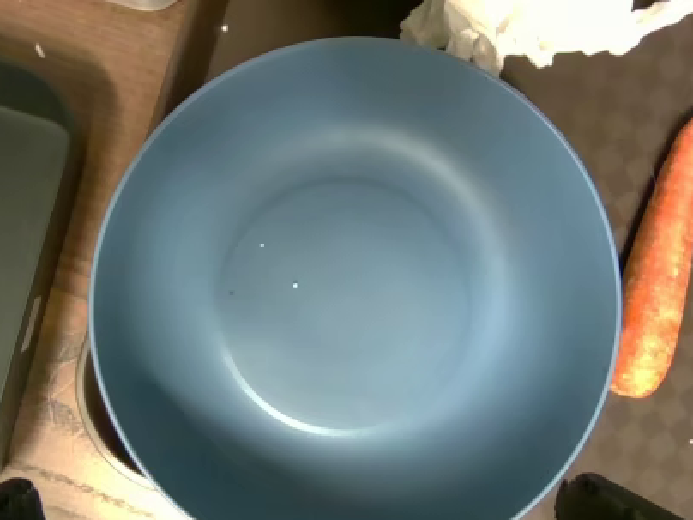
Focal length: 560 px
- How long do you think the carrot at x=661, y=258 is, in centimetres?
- ~12.8 cm
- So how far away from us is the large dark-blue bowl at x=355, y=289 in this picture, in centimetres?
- ~25.2 cm
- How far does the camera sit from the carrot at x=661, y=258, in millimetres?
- ~244 mm
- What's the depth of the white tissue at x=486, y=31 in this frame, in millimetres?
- ~234 mm
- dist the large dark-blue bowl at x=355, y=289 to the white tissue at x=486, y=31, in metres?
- ~0.122 m
